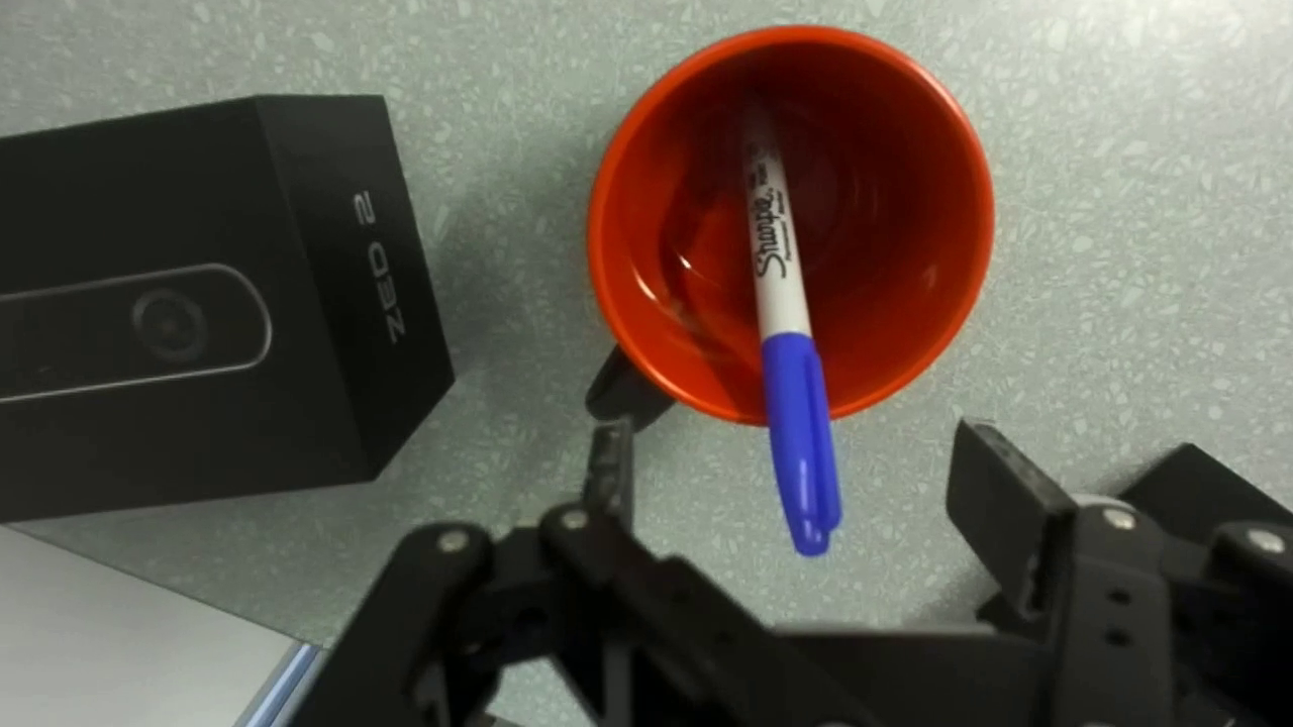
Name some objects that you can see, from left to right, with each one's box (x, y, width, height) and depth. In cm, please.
1. black camera box: [0, 96, 454, 425]; 18.5 cm
2. black plastic object: [585, 346, 90, 86]; 19.6 cm
3. red mug: [588, 26, 406, 400]; 20.8 cm
4. blue sharpie marker: [742, 106, 99, 450]; 16.3 cm
5. black plastic object: [1117, 443, 176, 99]; 25.0 cm

